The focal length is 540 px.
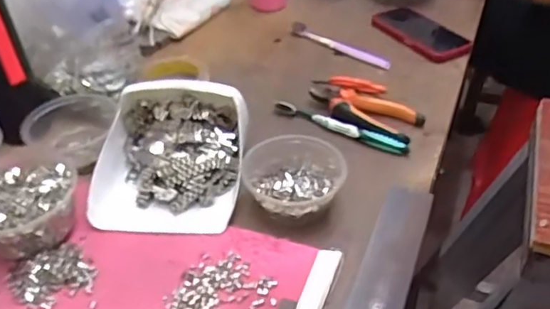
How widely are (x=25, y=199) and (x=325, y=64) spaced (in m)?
0.47

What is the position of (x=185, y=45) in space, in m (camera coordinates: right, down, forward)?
(-0.139, -0.170, 0.846)

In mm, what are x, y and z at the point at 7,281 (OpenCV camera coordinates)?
(-245, 117, 498)

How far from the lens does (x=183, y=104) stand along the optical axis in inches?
25.05

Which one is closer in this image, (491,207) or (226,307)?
(226,307)

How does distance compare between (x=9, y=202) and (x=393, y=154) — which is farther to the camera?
(x=393, y=154)

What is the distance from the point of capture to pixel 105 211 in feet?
1.83

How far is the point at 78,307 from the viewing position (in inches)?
18.75

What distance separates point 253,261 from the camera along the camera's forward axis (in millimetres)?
507

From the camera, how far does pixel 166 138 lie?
0.58m

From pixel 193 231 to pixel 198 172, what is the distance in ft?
0.22

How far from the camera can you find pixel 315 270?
1.636 feet

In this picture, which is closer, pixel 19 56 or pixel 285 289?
pixel 285 289

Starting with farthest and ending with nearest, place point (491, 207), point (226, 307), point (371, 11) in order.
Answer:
1. point (371, 11)
2. point (491, 207)
3. point (226, 307)

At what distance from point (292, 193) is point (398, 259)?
0.429 ft

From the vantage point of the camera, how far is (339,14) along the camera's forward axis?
1.05 m

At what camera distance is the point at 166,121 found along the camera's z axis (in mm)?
611

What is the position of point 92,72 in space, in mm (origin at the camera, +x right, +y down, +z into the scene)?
(-231, -103, 692)

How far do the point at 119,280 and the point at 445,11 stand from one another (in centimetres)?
74.0

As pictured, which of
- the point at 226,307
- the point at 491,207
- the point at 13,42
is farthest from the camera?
the point at 491,207

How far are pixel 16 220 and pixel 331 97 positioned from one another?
1.317 ft

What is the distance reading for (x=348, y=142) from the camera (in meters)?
0.66

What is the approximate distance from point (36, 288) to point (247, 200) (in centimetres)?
21.4
